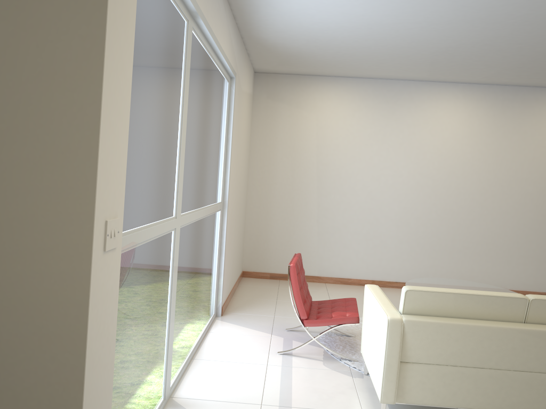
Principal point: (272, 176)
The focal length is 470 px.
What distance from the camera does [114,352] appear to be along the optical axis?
1.75m

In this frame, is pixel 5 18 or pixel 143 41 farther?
pixel 143 41

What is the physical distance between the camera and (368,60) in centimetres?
622

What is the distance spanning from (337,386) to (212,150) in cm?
228

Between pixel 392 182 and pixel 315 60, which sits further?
pixel 392 182

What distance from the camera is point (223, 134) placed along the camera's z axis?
5043mm

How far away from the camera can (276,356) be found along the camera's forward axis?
13.7 feet

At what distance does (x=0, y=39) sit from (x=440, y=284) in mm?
5416

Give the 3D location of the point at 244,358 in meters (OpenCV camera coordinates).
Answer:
(-0.25, 1.57, 4.07)

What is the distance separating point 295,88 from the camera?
23.9ft

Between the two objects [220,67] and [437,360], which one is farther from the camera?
[220,67]

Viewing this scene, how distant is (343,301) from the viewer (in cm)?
476

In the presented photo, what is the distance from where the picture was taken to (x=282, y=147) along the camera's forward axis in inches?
288

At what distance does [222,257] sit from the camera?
5.21 metres

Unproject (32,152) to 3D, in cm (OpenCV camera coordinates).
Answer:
(-77, -8, 151)

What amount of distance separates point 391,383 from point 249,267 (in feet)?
14.6

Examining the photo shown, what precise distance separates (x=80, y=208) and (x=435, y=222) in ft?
21.3

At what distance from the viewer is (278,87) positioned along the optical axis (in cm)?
731

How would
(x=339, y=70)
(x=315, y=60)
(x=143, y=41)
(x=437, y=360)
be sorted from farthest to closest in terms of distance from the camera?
(x=339, y=70) > (x=315, y=60) > (x=437, y=360) > (x=143, y=41)

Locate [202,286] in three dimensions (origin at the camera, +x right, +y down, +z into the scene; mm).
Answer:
(-649, 1013, 4336)

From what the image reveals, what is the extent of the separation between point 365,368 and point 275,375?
29.5 inches

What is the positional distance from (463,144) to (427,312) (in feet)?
15.6

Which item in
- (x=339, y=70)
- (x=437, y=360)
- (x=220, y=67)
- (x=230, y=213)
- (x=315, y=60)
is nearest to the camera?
(x=437, y=360)
